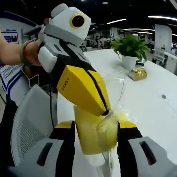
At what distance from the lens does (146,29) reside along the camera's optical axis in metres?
2.813

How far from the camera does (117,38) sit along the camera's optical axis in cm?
56.5

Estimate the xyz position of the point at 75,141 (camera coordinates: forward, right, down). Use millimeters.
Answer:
(239, -52, 198)

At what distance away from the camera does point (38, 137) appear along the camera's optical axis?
19.5 cm

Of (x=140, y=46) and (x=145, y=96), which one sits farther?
(x=140, y=46)

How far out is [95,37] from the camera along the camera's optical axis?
4810mm

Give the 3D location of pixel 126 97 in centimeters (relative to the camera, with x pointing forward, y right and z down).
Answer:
(38.0, 20.3, 4.9)

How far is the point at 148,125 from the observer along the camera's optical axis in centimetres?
22.4

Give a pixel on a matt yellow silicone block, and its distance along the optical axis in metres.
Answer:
[89,134], 0.086 metres

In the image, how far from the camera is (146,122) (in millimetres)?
239

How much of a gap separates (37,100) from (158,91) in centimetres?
68.8

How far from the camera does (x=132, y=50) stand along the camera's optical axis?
513mm

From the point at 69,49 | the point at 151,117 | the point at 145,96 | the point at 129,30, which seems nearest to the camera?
the point at 69,49

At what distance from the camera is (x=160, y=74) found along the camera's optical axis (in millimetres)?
503

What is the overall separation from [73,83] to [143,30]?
5.877 m

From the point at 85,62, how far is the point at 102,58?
1012 millimetres

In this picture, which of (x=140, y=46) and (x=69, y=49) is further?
(x=140, y=46)

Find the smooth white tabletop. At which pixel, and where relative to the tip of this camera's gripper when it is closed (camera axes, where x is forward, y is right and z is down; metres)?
[154, 107], offset (0.155, 0.310, 0.045)

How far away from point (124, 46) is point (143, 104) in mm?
496
